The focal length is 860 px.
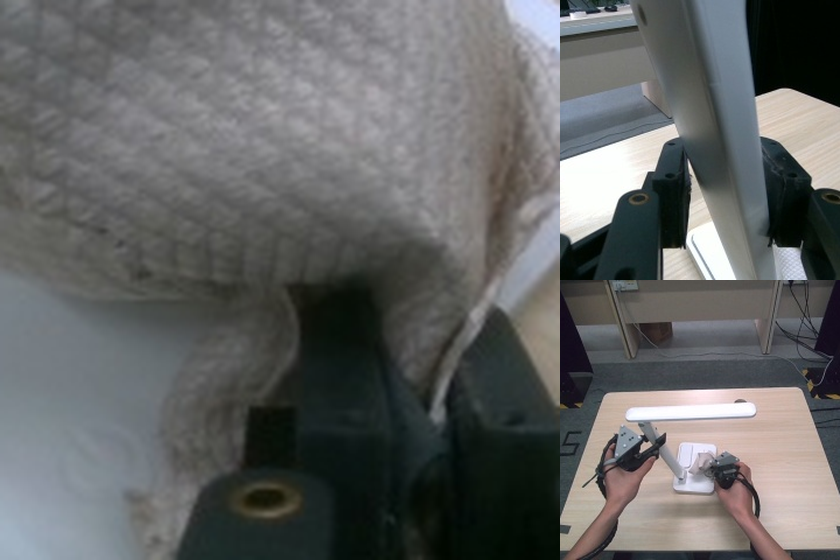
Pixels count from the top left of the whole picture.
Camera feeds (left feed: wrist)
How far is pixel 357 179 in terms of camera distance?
8.3 centimetres

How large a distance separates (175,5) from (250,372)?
0.131 ft

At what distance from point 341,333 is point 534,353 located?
2.59 inches

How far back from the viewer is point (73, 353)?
0.380 feet

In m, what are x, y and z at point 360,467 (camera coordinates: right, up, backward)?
(0.007, -0.016, -0.073)

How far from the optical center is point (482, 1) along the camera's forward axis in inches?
3.71

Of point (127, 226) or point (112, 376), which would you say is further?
point (112, 376)

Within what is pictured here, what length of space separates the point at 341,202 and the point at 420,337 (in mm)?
18

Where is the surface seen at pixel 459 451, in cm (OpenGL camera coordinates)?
(1.6, -1.6, -7.7)

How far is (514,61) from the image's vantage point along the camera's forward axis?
0.099 metres

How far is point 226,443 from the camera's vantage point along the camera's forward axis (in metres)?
0.098

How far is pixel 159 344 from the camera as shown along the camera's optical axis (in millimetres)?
117

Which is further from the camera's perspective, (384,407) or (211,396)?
(211,396)

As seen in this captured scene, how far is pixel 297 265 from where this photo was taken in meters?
0.089

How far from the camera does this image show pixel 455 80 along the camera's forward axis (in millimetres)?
89
